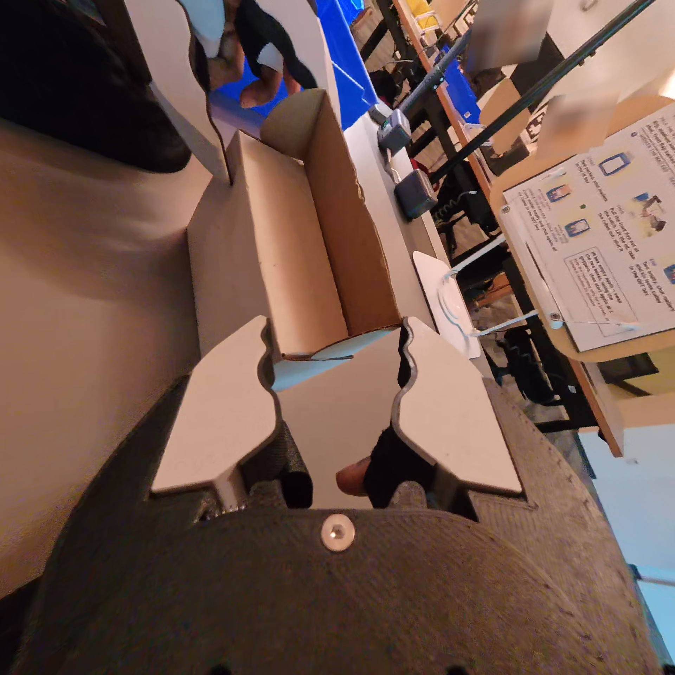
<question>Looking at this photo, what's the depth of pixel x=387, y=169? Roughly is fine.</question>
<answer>24 inches</answer>
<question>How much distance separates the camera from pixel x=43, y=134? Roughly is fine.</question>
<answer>8 inches</answer>
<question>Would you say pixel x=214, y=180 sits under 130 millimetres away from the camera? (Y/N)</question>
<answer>N</answer>
